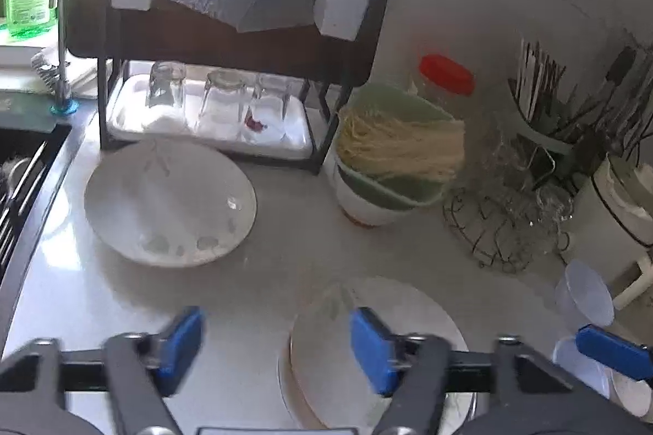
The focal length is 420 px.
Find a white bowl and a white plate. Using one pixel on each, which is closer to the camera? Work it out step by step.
White bowl: pixel (580, 285), depth ≈ 51.1 cm
White plate: pixel (170, 203), depth ≈ 45.7 cm
Compare the depths: 45.7 < 51.1
Closer: white plate
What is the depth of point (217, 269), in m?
0.415
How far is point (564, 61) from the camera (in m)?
0.575
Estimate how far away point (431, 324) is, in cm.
38.9
